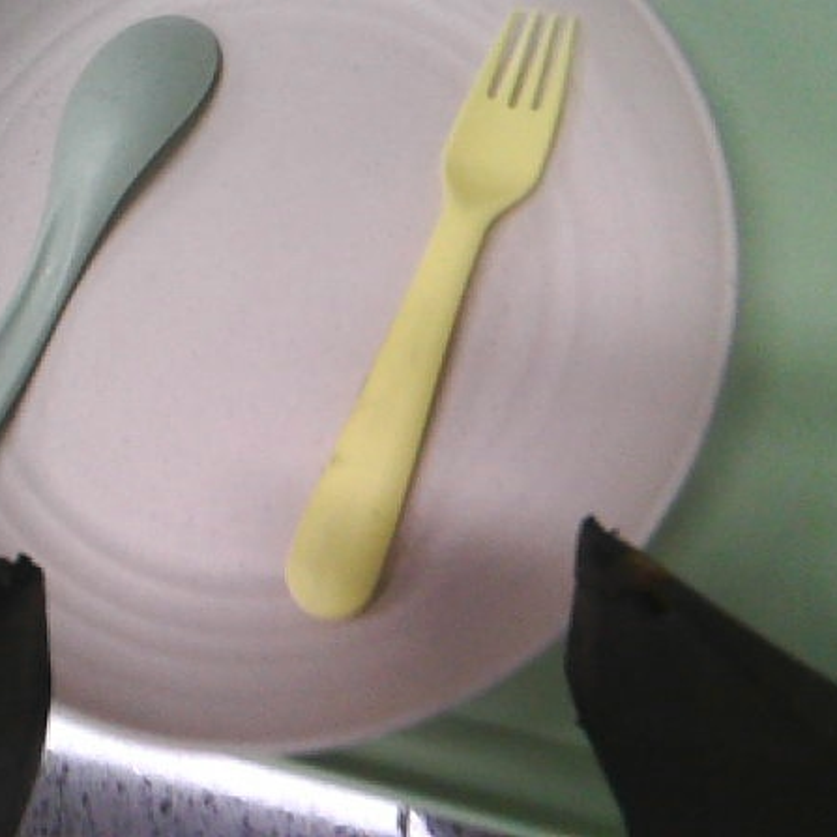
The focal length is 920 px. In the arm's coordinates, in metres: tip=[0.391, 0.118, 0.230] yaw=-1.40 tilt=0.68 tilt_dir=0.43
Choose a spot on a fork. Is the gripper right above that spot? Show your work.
Fork: at (500, 143)
Going straight down, the gripper lands at: (394, 629)
Error right in the picture ≈ 0.033 m
Error up in the picture ≈ 0.122 m
Picture right, in the arm's axes = (cos(yaw), sin(yaw)) = (cos(-1.40), sin(-1.40)) = (0.170, -0.985)
Picture up, in the arm's axes = (-sin(yaw), cos(yaw)) = (0.985, 0.170)
Move = error right × picture right + error up × picture up = 0.033 × (0.170, -0.985) + 0.122 × (0.985, 0.170) = (0.126, -0.012) m
New position = tip + move = (0.391, 0.118) + (0.126, -0.012) = (0.517, 0.106) m
Distance to move = √(0.126² + (-0.012)²) = 0.127 m
Lined up (within 0.02 m)? 0.127 ≥ 0.02, so no
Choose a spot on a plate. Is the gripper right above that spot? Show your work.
Plate: at (160, 457)
Going straight down, the gripper lands at: (394, 629)
Error right in the picture ≈ -0.060 m
Error up in the picture ≈ 0.044 m
Picture right, in the arm's axes = (cos(yaw), sin(yaw)) = (cos(-1.40), sin(-1.40)) = (0.170, -0.985)
Picture up, in the arm's axes = (-sin(yaw), cos(yaw)) = (0.985, 0.170)
Move = error right × picture right + error up × picture up = -0.060 × (0.170, -0.985) + 0.044 × (0.985, 0.170) = (0.033, 0.067) m
New position = tip + move = (0.391, 0.118) + (0.033, 0.067) = (0.424, 0.185) m
Distance to move = √(0.033² + 0.067²) = 0.075 m
Lined up (within 0.02 m)? 0.075 ≥ 0.02, so no
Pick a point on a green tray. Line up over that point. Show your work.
Green tray: at (774, 527)
Going straight down, the gripper lands at: (394, 629)
Error right in the picture ≈ 0.086 m
Error up in the picture ≈ 0.021 m
Picture right, in the arm's axes = (cos(yaw), sin(yaw)) = (cos(-1.40), sin(-1.40)) = (0.170, -0.985)
Picture up, in the arm's axes = (-sin(yaw), cos(yaw)) = (0.985, 0.170)
Move = error right × picture right + error up × picture up = 0.086 × (0.170, -0.985) + 0.021 × (0.985, 0.170) = (0.035, -0.081) m
New position = tip + move = (0.391, 0.118) + (0.035, -0.081) = (0.426, 0.037) m
Distance to move = √(0.035² + (-0.081)²) = 0.088 m
Lined up already (within 0.02 m)? 0.088 ≥ 0.02, so no
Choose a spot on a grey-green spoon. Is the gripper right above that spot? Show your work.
Grey-green spoon: at (133, 98)
Going straight down, the gripper lands at: (394, 629)
Error right in the picture ≈ -0.064 m
Error up in the picture ≈ 0.142 m
Picture right, in the arm's axes = (cos(yaw), sin(yaw)) = (cos(-1.40), sin(-1.40)) = (0.170, -0.985)
Picture up, in the arm's axes = (-sin(yaw), cos(yaw)) = (0.985, 0.170)
Move = error right × picture right + error up × picture up = -0.064 × (0.170, -0.985) + 0.142 × (0.985, 0.170) = (0.129, 0.087) m
New position = tip + move = (0.391, 0.118) + (0.129, 0.087) = (0.520, 0.205) m
Distance to move = √(0.129² + 0.087²) = 0.156 m
Lined up (within 0.02 m)? 0.156 ≥ 0.02, so no
